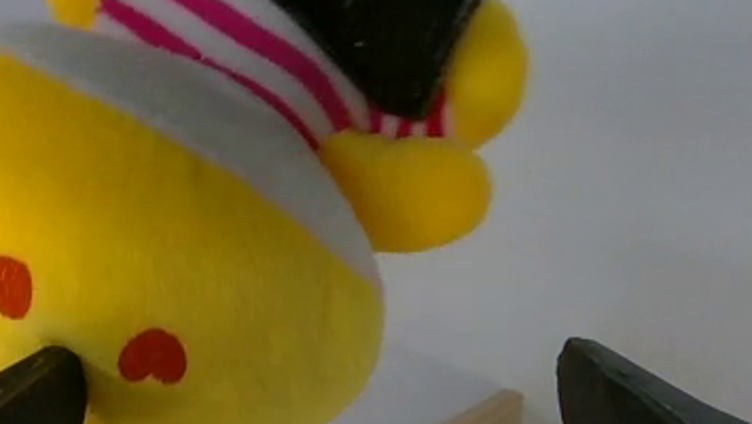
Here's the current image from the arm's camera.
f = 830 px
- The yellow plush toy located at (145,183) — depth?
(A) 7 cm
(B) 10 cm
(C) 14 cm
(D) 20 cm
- C
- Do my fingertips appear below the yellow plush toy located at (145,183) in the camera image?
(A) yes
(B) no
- A
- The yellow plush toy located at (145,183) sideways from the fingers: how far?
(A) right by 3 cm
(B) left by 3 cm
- B
